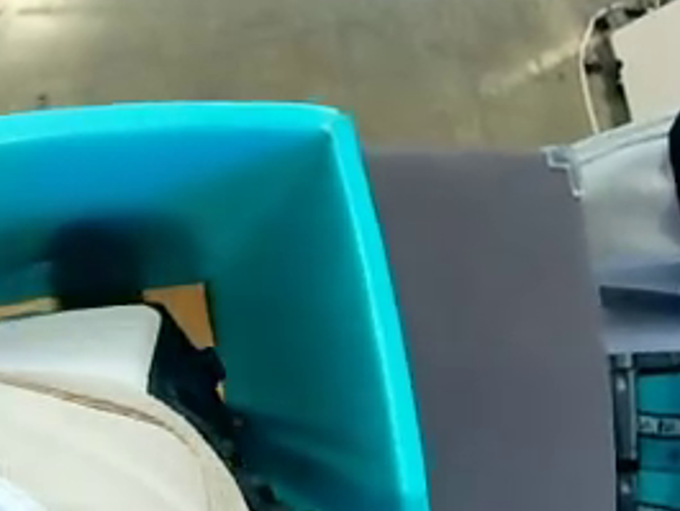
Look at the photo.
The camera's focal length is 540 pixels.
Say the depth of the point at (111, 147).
About 11.3 cm.
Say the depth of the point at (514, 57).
About 172.9 cm.
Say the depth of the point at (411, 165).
About 33.9 cm.
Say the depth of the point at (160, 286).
About 23.3 cm.
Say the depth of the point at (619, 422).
About 110.4 cm.
